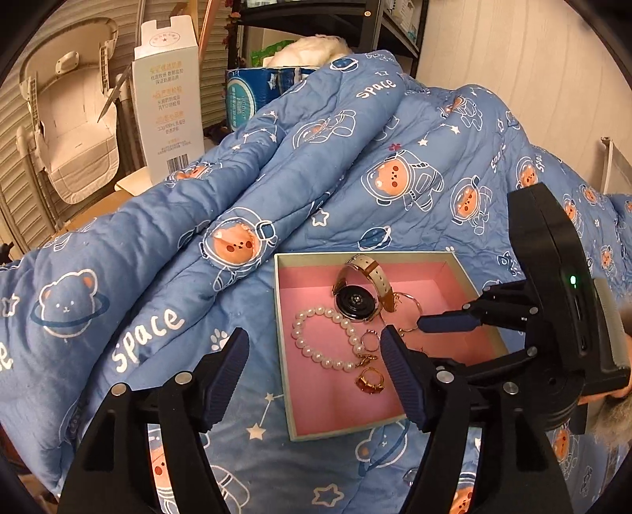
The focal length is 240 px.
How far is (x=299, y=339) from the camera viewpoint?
0.667 feet

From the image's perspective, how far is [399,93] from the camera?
0.286 m

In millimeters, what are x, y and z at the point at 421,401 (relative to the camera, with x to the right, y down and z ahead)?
(35, 45, 66)

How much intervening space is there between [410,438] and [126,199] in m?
0.551

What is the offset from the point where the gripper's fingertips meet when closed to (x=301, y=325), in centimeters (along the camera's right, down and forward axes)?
(-1.2, 1.9, 8.1)

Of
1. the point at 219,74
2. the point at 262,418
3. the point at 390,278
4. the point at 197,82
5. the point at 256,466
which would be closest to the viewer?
the point at 256,466

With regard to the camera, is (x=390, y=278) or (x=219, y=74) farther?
(x=219, y=74)

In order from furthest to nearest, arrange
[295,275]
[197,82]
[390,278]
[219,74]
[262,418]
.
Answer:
[219,74], [197,82], [390,278], [295,275], [262,418]

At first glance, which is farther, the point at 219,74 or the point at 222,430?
the point at 219,74

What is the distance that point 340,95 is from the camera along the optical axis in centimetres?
29.9

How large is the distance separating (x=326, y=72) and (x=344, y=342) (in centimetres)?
38.8

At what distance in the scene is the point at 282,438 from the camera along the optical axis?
0.142 m

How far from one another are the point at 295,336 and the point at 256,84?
0.421 m

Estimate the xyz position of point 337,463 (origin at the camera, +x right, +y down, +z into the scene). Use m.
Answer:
(0.016, 0.144, 0.133)

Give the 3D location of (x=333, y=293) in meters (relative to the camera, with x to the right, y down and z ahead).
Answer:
(0.018, 0.026, 0.236)

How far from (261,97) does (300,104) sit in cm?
11.6

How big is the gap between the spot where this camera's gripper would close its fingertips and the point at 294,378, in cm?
7.6

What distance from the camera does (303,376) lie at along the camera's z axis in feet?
0.597

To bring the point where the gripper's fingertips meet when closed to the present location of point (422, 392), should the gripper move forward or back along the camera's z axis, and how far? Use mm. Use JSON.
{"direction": "back", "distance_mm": 63}

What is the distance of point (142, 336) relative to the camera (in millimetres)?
144

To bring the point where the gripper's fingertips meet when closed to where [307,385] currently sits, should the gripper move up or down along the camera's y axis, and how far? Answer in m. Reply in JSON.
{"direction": "down", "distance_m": 0.061}

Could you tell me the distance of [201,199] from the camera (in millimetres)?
203

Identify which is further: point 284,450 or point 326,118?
point 326,118

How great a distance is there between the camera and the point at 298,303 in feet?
0.759

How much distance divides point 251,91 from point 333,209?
301 millimetres

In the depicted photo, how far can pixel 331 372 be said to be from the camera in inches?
7.39

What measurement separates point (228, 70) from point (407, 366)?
1.834 feet
